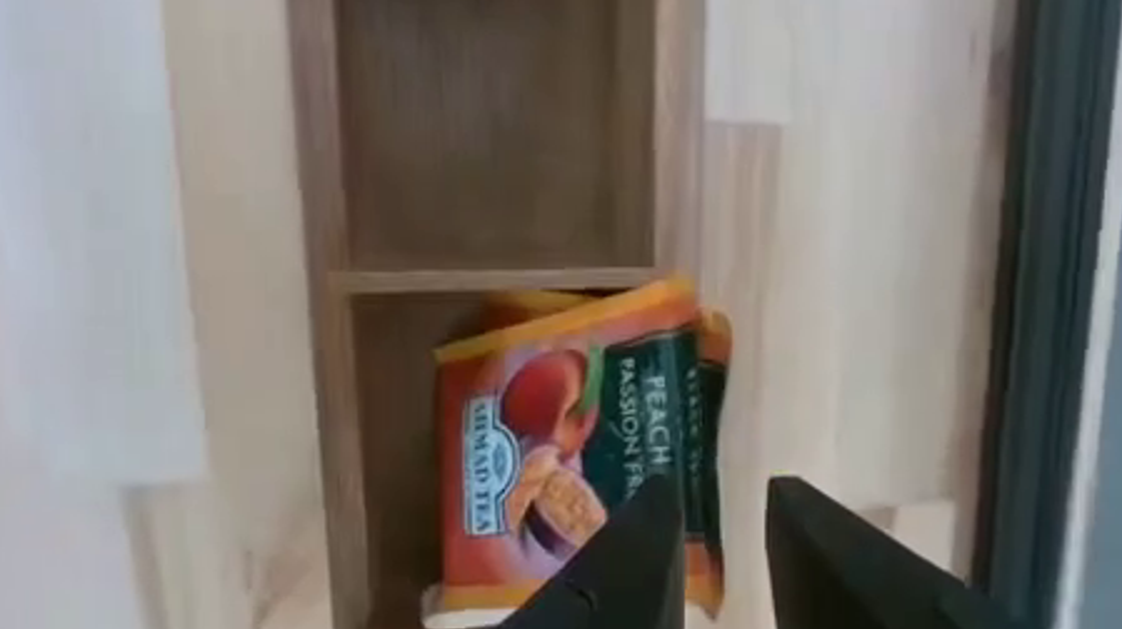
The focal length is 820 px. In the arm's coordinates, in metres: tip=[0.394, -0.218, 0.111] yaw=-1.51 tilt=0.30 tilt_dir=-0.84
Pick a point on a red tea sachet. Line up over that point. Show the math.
Red tea sachet: at (570, 465)
Spot straight below the gripper: (627, 404)
Error right in the picture ≈ -0.011 m
Error up in the picture ≈ -0.014 m
Picture right, in the arm's axes = (cos(yaw), sin(yaw)) = (cos(-1.51), sin(-1.51)) = (0.061, -0.998)
Picture up, in the arm's axes = (-sin(yaw), cos(yaw)) = (0.998, 0.061)
Move = error right · picture right + error up · picture up = -0.011 · (0.061, -0.998) + (-0.014) · (0.998, 0.061) = (-0.015, 0.010) m
Target = tip + move = (0.394, -0.218) + (-0.015, 0.010) = (0.379, -0.208) m
Length of the move = √((-0.015)² + 0.010²) = 0.018 m
Lined up to begin with (within 0.02 m)? 0.018 < 0.02, so yes
